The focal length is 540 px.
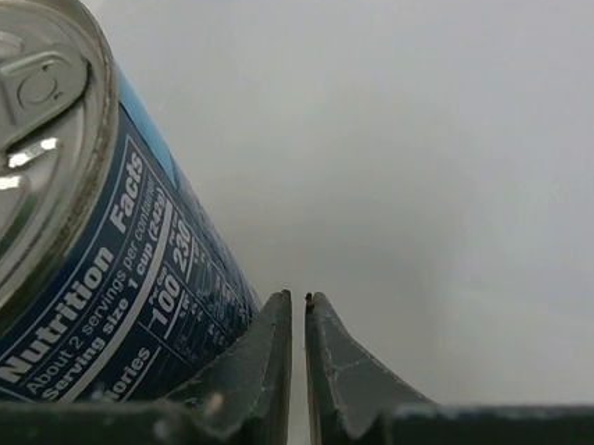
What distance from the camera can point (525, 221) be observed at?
16.7 centimetres

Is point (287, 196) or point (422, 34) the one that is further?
point (422, 34)

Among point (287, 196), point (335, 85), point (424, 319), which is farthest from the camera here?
point (335, 85)

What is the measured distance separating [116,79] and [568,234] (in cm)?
14.0

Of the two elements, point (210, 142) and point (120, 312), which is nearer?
point (120, 312)

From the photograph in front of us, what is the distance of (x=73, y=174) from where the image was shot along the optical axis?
0.069m

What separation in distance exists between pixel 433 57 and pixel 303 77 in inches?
1.96

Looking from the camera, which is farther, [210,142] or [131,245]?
[210,142]

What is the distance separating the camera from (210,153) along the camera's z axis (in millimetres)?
206

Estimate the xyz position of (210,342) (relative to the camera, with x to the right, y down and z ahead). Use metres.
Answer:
(-0.018, 0.024, 0.109)

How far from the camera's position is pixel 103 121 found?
0.072m

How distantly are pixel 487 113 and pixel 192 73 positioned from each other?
11.9 cm

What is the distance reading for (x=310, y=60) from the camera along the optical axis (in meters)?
0.220

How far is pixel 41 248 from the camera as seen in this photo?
0.211 ft

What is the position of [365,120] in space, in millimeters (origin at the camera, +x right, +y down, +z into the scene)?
(25, -37, 200)

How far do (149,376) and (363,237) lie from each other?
99 mm

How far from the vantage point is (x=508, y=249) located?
0.537ft

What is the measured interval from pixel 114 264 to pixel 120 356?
1.6cm

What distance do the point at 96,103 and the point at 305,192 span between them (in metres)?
0.120

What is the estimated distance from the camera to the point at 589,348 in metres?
0.144

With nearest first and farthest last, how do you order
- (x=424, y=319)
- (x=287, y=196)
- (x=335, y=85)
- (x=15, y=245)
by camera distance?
(x=15, y=245), (x=424, y=319), (x=287, y=196), (x=335, y=85)

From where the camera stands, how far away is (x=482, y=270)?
16.2 centimetres

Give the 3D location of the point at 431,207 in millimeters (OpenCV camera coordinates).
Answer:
(44, -5, 176)
